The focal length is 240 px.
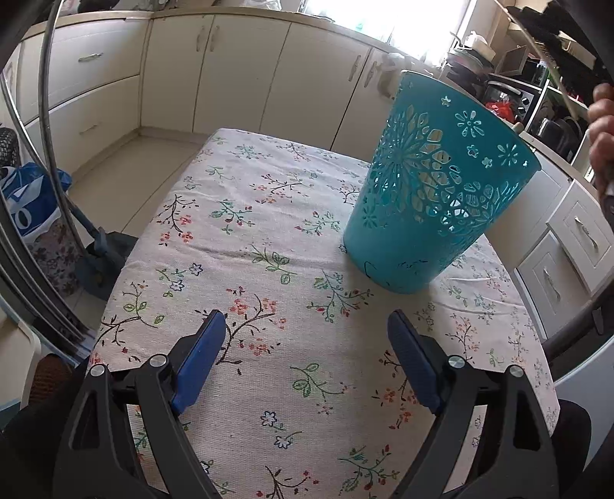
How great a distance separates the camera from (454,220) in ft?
0.430

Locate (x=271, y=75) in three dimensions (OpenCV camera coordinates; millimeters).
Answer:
(-153, -797, 859)

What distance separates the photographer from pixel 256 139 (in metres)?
0.318

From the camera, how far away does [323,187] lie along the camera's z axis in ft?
0.917

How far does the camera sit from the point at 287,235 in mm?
201

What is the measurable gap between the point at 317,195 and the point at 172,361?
22.4 centimetres

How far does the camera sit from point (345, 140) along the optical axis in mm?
1079

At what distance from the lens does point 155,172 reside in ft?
2.858

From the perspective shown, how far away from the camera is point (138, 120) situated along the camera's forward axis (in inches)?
37.42

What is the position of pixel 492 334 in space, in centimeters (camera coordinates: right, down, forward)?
(21.4, 9.6, 19.3)

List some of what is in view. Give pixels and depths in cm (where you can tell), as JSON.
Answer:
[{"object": "teal perforated holder", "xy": [434, 200], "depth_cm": 13.1}, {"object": "blue bag", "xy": [31, 200]}, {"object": "flowered tablecloth", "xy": [269, 269], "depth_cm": 17.0}, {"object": "chopstick", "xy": [541, 53]}]

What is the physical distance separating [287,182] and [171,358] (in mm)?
227

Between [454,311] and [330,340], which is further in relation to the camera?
[454,311]

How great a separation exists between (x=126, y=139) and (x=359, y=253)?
1.413 meters

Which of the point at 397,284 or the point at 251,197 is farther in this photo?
the point at 251,197

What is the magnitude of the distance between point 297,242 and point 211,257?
7.2cm

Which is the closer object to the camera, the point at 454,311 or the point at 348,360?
the point at 348,360

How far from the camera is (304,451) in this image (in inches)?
3.53
